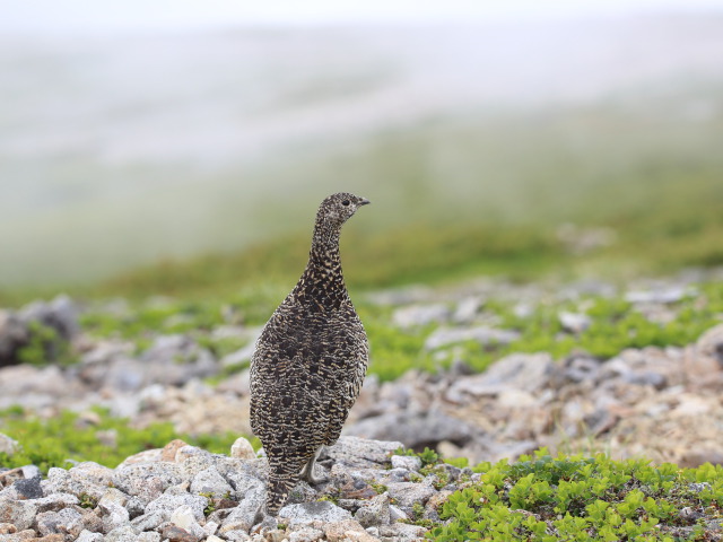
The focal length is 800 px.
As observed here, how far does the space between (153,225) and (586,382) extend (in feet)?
174

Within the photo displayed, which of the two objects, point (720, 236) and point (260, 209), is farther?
point (260, 209)

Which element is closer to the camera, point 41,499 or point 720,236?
point 41,499

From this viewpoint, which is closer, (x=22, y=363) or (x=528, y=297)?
(x=22, y=363)

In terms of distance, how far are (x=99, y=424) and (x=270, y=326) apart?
269 inches

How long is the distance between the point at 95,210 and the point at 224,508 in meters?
64.1

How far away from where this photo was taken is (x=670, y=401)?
12.4m

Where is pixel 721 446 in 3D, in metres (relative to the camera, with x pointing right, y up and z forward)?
(4.90, -2.39, 10.84)

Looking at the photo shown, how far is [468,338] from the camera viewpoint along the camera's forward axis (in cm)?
1719

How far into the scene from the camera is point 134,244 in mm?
57906

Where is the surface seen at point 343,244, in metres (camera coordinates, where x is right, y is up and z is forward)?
(-1.19, 1.80, 53.94)

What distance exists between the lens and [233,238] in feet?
188

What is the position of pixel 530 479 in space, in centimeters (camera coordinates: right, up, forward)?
(159, -196, 748)

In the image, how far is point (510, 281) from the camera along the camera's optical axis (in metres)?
36.0

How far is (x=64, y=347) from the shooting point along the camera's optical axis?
18688mm

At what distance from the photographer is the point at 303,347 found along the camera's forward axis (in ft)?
26.4

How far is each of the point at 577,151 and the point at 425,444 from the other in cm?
6853

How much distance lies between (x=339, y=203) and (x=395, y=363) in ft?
25.2

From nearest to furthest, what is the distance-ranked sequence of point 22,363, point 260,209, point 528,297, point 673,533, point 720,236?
1. point 673,533
2. point 22,363
3. point 528,297
4. point 720,236
5. point 260,209

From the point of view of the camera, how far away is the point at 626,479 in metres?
7.61

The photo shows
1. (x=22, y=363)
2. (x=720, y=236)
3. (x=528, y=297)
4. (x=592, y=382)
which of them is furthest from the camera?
(x=720, y=236)

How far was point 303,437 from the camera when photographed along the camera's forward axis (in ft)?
24.6

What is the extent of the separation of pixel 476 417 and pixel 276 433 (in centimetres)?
636
